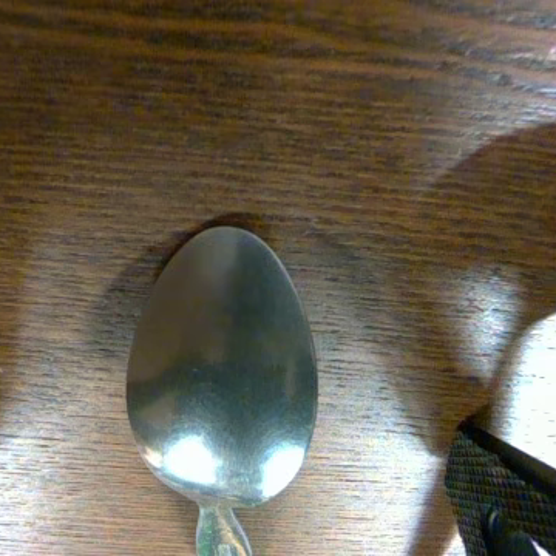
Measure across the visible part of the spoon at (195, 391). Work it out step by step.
Actual size ≈ 2.8 cm
Opposite edges: (127, 391), (315, 391)
Size in the image = 315 - 127 = 188 px
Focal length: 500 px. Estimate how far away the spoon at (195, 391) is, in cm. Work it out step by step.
Depth = focal length * actual size / size in the image = 500 * 2.8 / 188 = 7.4 cm
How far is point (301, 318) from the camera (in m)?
0.07
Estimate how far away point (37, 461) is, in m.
0.10
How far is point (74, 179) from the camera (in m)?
0.06
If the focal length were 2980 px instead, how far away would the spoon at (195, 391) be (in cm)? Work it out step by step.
Depth = focal length * actual size / size in the image = 2980 * 2.8 / 188 = 44.4 cm
